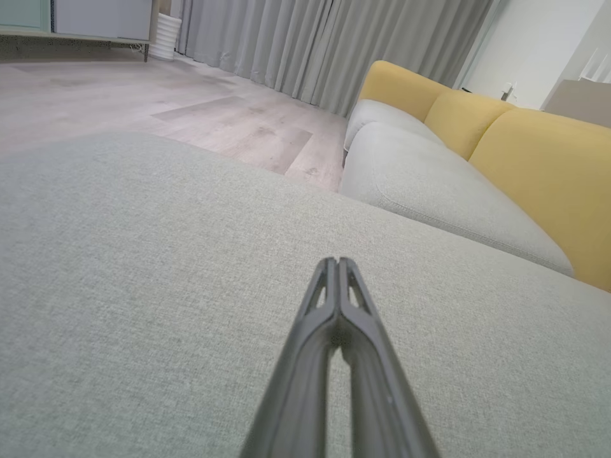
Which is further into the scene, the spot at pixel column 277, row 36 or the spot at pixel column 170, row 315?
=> Comparing the spot at pixel column 170, row 315 and the spot at pixel column 277, row 36, the more distant object is the spot at pixel column 277, row 36.
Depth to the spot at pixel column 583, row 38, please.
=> The camera depth at the spot at pixel column 583, row 38 is 1.417 m.
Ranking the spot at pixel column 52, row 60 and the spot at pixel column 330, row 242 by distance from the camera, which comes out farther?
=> Comparing the spot at pixel column 330, row 242 and the spot at pixel column 52, row 60, the more distant object is the spot at pixel column 52, row 60.
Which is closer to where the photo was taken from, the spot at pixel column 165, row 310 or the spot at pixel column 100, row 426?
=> The spot at pixel column 165, row 310 and the spot at pixel column 100, row 426 differ in depth, and the closer of them is the spot at pixel column 100, row 426.
